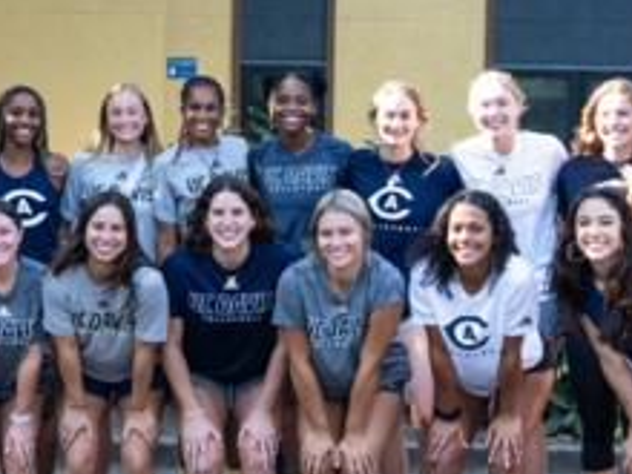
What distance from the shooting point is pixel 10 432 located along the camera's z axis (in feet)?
16.9

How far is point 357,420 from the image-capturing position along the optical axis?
16.1 feet

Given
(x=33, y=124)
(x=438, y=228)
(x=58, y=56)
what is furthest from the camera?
(x=58, y=56)

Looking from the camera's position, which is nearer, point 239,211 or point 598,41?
point 239,211

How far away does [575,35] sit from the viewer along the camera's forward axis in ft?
59.3

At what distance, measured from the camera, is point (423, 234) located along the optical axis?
5298 millimetres

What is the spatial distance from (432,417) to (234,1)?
13.7 m

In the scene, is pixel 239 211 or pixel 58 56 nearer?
pixel 239 211

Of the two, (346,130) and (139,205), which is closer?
(139,205)

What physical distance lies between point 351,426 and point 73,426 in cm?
111

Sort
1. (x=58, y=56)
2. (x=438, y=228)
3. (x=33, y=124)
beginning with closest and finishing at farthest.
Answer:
(x=438, y=228) < (x=33, y=124) < (x=58, y=56)

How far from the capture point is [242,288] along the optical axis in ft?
17.0

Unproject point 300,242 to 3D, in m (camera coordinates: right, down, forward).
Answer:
(-0.07, 0.02, 5.77)

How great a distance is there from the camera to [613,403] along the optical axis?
201 inches

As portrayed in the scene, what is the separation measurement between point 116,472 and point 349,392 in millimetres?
2522

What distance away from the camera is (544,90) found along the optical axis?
59.8ft

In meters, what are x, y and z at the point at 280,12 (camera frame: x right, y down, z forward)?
(-0.50, -3.12, 18.07)

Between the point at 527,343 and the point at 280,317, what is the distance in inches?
36.7

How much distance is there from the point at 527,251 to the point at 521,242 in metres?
0.04

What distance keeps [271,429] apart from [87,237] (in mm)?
1036

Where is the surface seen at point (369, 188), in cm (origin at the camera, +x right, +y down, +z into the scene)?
(23, -21, 563)

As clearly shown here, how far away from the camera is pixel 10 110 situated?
585 cm

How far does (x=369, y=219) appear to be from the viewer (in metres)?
5.08
